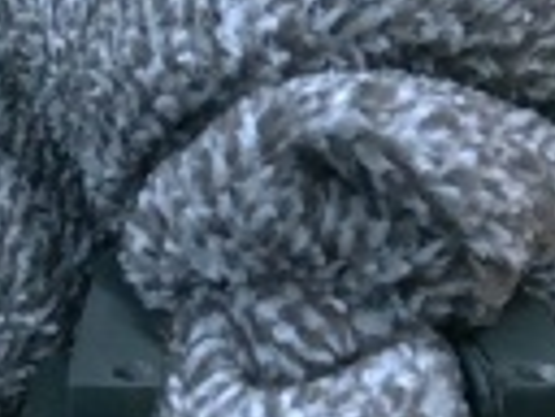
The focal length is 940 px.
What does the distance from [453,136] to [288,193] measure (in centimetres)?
1.4

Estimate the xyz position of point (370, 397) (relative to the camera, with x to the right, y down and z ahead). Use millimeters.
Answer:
(7, 15, 74)

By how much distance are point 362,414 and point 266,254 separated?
0.051 ft

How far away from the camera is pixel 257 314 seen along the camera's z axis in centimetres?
7.8

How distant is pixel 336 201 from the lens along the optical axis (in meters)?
0.079

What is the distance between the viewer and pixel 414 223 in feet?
0.260

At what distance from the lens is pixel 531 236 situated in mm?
84

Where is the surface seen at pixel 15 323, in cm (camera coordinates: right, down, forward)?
(-2.5, 1.1, 8.9)

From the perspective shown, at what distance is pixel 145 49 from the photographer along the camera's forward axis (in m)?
0.084

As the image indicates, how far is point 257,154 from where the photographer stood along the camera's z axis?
0.258 feet

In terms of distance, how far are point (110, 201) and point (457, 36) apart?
35 mm

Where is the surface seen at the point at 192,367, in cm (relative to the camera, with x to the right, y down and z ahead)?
(-0.7, 1.3, 7.8)

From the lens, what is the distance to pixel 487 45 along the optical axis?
8.7 centimetres

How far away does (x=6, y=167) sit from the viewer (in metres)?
0.091

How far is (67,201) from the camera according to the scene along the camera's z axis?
92 millimetres
